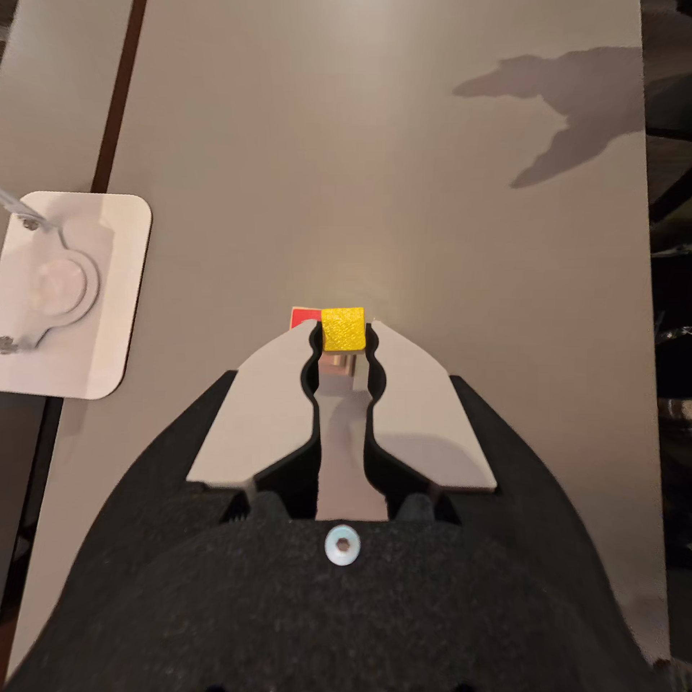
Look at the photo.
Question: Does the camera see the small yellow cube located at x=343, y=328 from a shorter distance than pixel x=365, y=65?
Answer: Yep.

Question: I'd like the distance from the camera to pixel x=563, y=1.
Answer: It's 32.7 centimetres away.

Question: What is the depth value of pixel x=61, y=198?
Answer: About 33.1 centimetres.

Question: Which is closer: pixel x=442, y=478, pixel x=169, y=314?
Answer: The closer one is pixel x=442, y=478.

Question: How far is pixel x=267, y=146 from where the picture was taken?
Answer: 32.8 centimetres.

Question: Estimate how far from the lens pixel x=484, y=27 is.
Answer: Maybe 32.9 centimetres.

